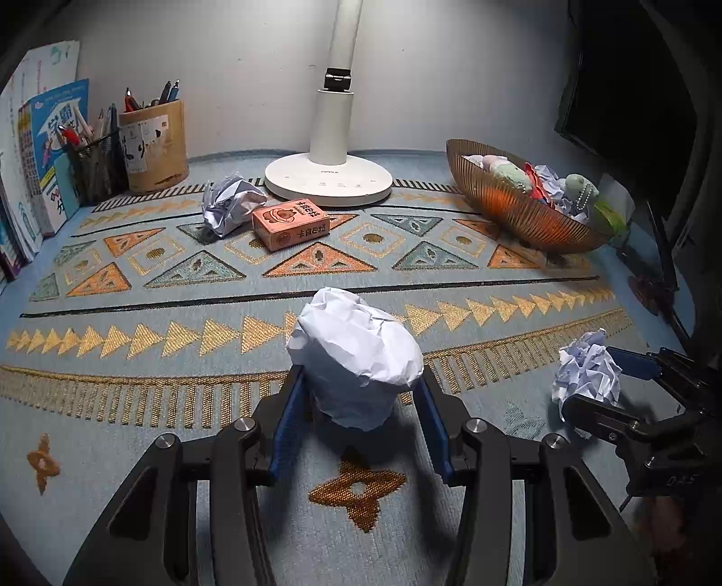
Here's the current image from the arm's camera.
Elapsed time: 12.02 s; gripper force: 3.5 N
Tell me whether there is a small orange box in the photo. Yes, there is a small orange box in the photo.
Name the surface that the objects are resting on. A table with a patterned cloth
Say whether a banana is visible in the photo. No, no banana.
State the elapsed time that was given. The elapsed time is 12.02 s.
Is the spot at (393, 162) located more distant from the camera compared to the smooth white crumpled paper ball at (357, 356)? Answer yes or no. yes
